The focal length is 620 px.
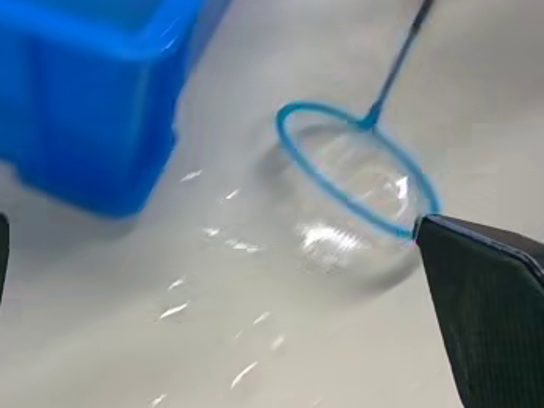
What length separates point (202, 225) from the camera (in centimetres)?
22.6

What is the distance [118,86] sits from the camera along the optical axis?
172 mm

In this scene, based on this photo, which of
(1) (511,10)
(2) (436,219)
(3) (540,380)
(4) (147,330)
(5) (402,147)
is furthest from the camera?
(1) (511,10)

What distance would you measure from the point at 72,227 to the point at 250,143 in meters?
0.081

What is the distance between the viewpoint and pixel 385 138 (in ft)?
0.885

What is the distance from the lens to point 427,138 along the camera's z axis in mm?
274

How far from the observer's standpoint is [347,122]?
270mm

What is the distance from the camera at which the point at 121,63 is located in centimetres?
16.4

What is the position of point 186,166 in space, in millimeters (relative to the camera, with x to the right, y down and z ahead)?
(-34, -15, 239)

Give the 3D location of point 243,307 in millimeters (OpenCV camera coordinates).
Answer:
(-11, 36, 213)

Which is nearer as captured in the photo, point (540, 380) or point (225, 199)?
point (540, 380)

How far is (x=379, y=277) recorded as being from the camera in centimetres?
23.5

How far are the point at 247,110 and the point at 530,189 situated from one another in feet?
0.404

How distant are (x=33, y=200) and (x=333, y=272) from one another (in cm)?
11.2

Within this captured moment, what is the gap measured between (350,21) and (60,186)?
0.550 ft

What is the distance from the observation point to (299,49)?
0.288m

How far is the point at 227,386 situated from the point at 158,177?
82 millimetres

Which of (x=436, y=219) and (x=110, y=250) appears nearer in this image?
(x=436, y=219)

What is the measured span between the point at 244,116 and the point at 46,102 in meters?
0.095

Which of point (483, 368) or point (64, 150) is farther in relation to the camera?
point (64, 150)

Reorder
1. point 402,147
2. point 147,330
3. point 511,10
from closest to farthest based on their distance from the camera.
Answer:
1. point 147,330
2. point 402,147
3. point 511,10

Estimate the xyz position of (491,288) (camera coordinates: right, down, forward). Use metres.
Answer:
(0.028, 0.011, 0.084)

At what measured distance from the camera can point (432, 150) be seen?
271mm
